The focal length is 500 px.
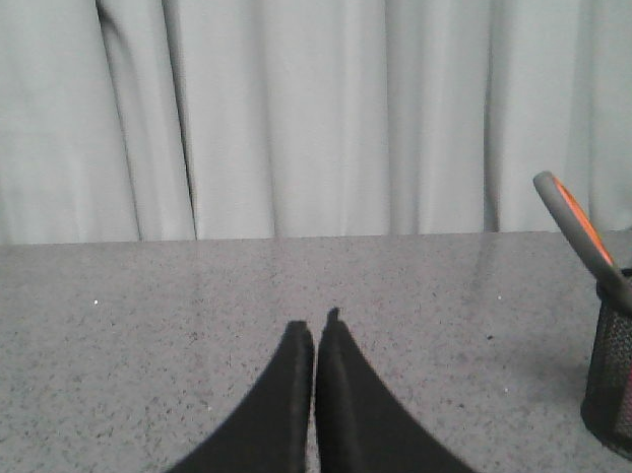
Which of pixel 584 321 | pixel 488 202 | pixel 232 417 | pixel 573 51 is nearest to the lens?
pixel 232 417

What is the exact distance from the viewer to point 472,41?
621 mm

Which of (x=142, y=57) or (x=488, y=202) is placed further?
(x=488, y=202)

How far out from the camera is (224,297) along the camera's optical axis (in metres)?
0.507

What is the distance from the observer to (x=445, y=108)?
634 millimetres

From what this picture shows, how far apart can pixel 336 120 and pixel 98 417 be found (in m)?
0.440

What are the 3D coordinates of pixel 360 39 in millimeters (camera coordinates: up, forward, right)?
(236, 590, 53)

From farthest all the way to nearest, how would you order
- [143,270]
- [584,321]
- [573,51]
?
[573,51], [143,270], [584,321]

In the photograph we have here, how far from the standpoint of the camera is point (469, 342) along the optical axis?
0.429 m

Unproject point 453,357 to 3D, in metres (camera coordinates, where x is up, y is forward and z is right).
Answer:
(-0.097, 0.408, 0.110)

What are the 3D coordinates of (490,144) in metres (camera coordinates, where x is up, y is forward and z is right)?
(0.126, 0.681, 0.238)

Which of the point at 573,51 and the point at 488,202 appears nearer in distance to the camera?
the point at 573,51

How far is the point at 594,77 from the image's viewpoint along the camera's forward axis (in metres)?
0.658

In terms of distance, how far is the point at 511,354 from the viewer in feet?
1.353

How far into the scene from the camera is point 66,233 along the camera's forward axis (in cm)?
65.5

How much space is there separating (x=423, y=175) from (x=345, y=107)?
0.459ft

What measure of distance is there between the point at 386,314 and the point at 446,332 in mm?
58

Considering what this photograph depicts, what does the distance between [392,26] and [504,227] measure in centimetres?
31.2

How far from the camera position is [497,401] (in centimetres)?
35.9

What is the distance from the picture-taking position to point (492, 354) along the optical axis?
1.353ft

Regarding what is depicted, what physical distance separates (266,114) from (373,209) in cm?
18.9

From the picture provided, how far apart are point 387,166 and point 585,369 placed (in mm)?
345

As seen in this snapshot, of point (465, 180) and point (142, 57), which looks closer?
point (142, 57)
